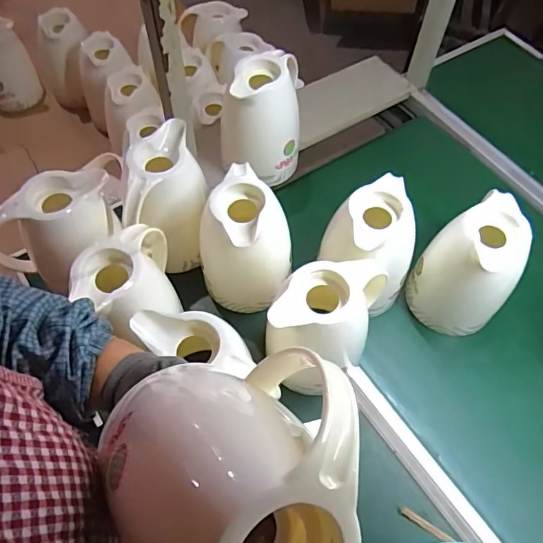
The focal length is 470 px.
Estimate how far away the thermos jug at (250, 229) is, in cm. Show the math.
Edge pixels: (245, 163), (244, 313)
Physical size ≈ 23.0 cm
Size in the image = √((245 − 244)² + (313 − 163)²) = 150 px
Depth = focal length × physical size / size in the image = 470 × 23.0 / 150 = 72.1 cm
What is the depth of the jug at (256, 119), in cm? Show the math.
Edge pixels: (278, 50), (270, 188)
Physical size ≈ 24.6 cm
Size in the image = √((278 − 270)² + (188 − 50)²) = 138 px
Depth = focal length × physical size / size in the image = 470 × 24.6 / 138 = 83.8 cm
